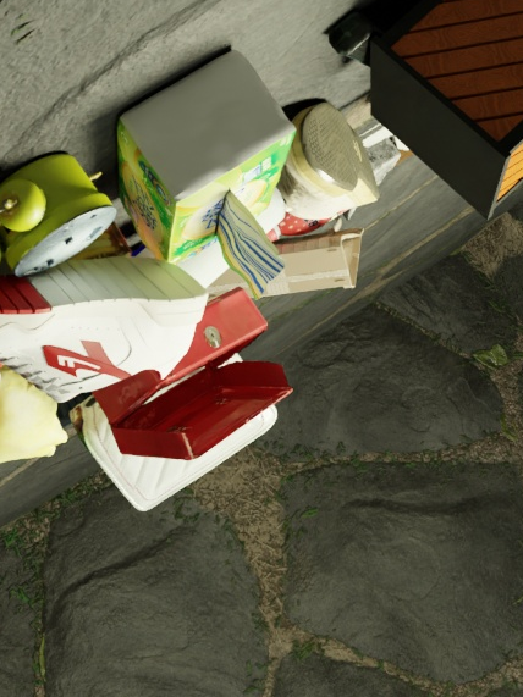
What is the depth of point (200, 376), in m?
1.05
